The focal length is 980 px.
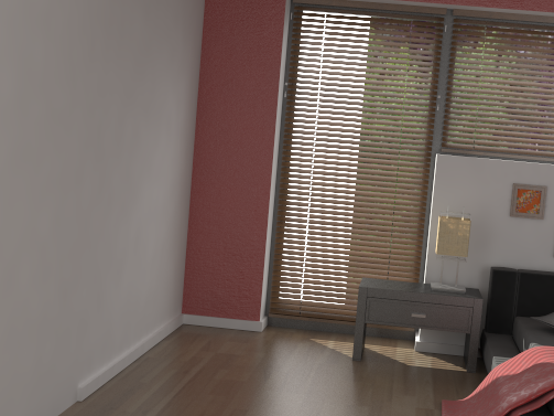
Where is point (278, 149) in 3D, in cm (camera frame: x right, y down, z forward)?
(1, -37, 624)

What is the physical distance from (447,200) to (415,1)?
3.98 ft

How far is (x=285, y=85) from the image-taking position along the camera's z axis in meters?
6.22

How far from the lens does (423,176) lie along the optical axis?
6.12 m

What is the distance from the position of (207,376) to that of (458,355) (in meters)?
1.73

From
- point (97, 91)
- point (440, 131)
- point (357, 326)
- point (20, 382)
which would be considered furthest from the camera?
point (440, 131)

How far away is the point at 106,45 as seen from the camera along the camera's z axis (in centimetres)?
429

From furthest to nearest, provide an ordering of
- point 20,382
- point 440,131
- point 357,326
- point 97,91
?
point 440,131
point 357,326
point 97,91
point 20,382

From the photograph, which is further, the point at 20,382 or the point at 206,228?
the point at 206,228

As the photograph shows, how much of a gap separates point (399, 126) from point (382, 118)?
0.44ft

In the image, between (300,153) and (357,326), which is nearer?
(357,326)

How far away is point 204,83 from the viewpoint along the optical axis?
6088 mm

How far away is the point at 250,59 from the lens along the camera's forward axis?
6038 mm

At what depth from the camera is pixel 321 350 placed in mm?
5723

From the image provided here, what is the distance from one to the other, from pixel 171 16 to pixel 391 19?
1.51 m

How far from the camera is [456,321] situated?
543 centimetres

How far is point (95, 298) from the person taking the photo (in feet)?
14.6

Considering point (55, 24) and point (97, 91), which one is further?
point (97, 91)

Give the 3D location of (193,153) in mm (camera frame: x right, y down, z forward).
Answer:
(-517, -334, 6121)

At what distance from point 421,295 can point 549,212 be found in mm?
985

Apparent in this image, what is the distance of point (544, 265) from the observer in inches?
227

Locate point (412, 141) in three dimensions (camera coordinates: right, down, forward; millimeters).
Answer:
(853, -416, 6111)

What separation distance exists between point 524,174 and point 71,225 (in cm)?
288
